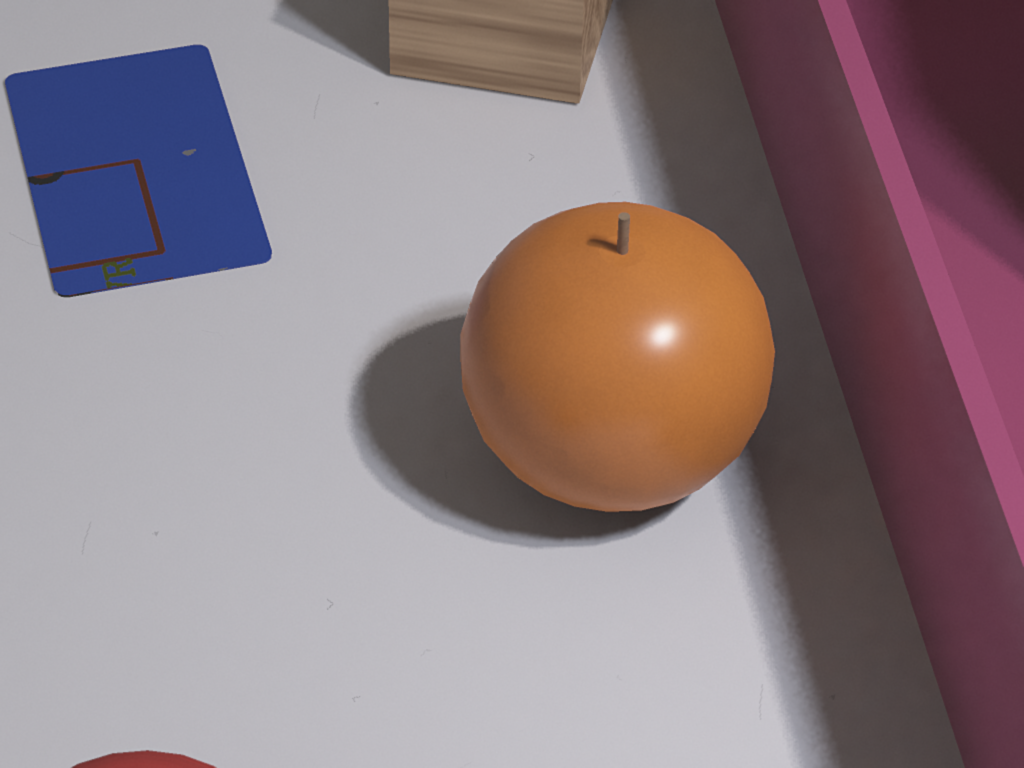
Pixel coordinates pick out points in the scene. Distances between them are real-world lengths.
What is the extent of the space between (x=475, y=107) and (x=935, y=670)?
0.698 ft

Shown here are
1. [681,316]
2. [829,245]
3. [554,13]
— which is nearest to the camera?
[681,316]

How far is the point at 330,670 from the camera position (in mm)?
663

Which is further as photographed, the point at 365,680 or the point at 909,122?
the point at 909,122

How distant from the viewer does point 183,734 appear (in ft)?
2.133

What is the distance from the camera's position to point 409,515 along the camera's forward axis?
2.278ft

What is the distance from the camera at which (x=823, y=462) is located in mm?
708

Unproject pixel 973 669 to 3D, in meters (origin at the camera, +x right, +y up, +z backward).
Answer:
(0.095, -0.059, -0.631)

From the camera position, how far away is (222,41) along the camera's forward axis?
81.1cm

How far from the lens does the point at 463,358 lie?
2.221ft

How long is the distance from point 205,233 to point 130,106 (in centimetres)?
5.3

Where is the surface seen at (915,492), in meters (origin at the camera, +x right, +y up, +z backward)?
(0.088, -0.024, -0.664)

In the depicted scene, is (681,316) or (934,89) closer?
(681,316)

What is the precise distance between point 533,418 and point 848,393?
9.5 centimetres

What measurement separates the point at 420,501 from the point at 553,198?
0.108m

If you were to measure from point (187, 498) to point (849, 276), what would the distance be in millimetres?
160

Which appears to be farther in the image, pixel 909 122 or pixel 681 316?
pixel 909 122

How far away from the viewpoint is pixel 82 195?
2.516 feet

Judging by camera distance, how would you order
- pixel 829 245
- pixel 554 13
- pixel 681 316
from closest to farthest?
1. pixel 681 316
2. pixel 829 245
3. pixel 554 13

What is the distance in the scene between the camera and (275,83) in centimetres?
79.9

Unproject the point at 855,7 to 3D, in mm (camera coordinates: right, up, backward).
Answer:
(92, 101, -820)

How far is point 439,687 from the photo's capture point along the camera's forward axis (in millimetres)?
660

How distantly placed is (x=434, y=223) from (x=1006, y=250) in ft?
0.465
